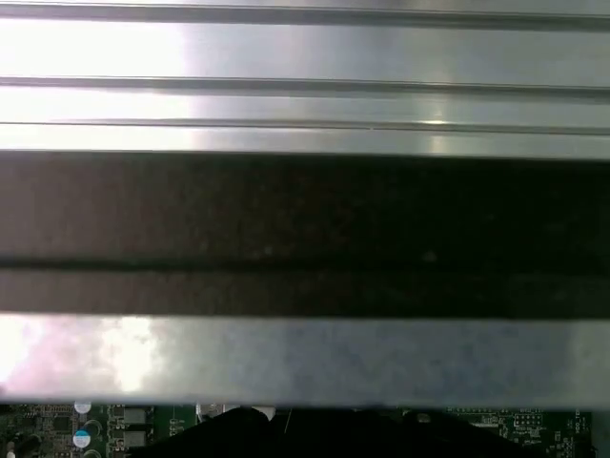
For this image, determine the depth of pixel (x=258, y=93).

That's 0.205 meters.

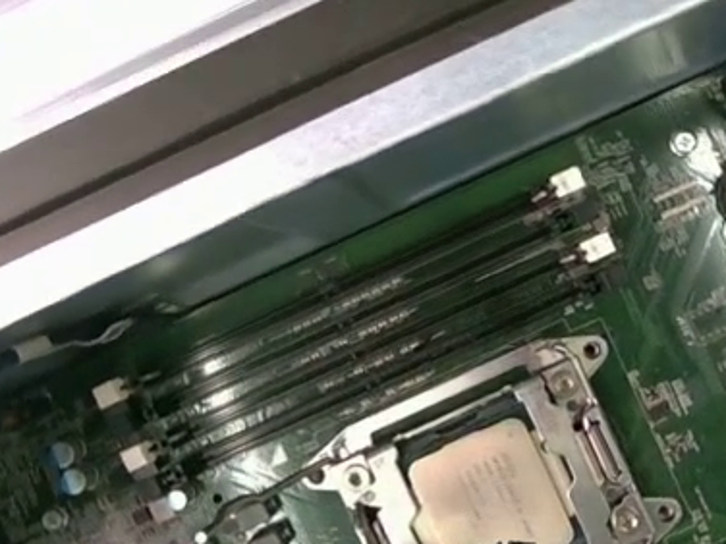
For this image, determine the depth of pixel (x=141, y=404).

That's 0.238 meters.

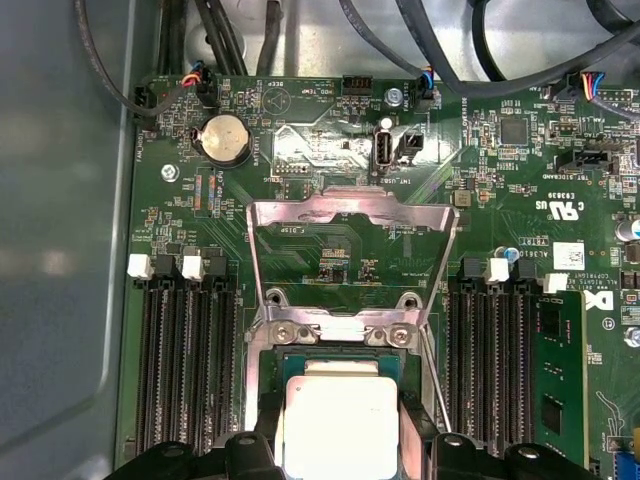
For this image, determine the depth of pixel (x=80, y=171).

That's 0.136 meters.

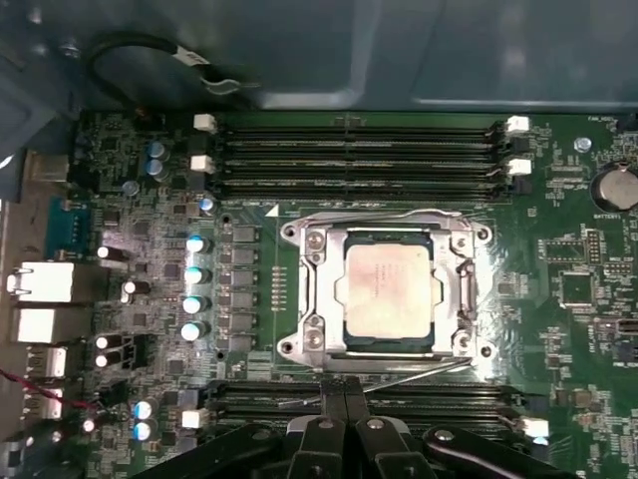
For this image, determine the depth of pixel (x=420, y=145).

That's 0.197 meters.

